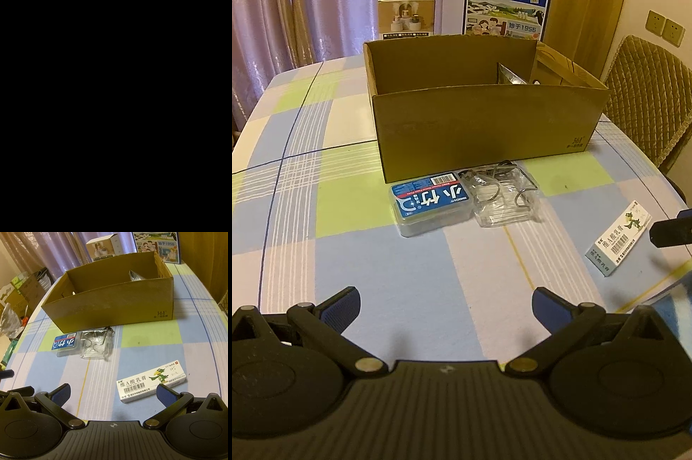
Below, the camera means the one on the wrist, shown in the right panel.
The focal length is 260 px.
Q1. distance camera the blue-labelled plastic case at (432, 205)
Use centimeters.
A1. 25.2 cm

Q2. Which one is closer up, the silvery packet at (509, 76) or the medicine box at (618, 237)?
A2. the medicine box

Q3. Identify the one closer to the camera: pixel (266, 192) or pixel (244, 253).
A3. pixel (244, 253)

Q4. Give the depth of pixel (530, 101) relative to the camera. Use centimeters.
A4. 26.3 cm

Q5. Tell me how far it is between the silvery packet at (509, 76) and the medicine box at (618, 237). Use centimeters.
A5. 31.1 cm

